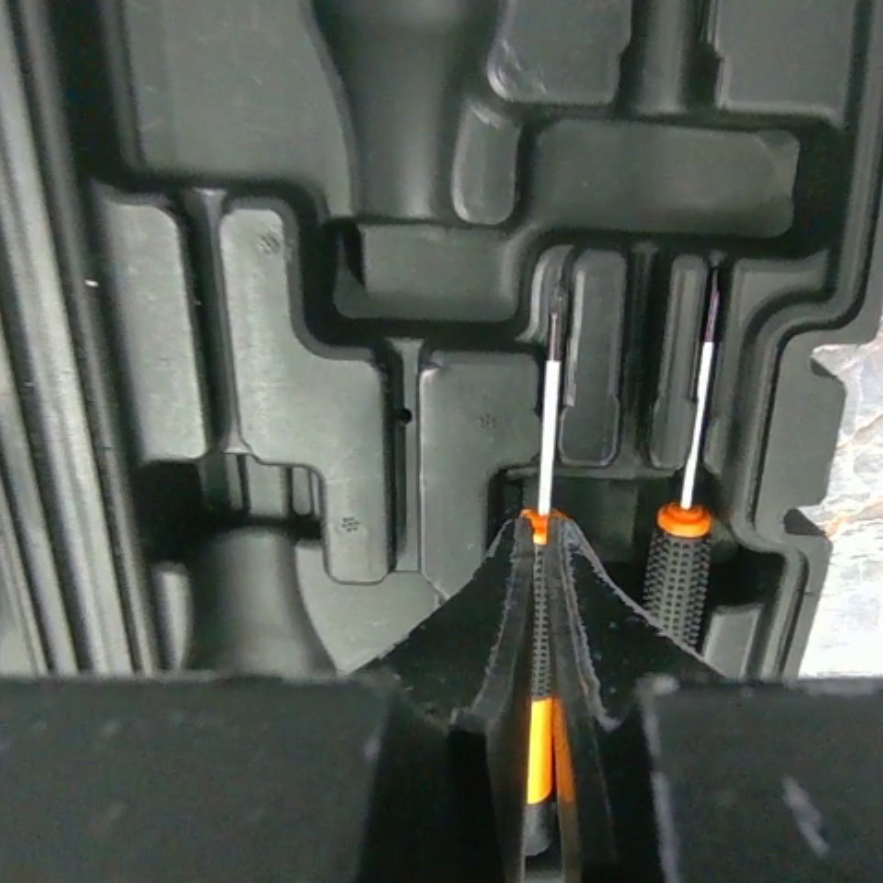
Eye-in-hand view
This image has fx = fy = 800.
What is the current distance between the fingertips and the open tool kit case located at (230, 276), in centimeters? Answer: Looks like 7.3 cm.
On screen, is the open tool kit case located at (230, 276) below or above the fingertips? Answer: The open tool kit case located at (230, 276) appears above the fingertips in the photo.
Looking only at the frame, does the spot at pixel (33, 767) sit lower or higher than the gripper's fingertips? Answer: In the frame, the spot at pixel (33, 767) appears lower than the gripper's fingertips.
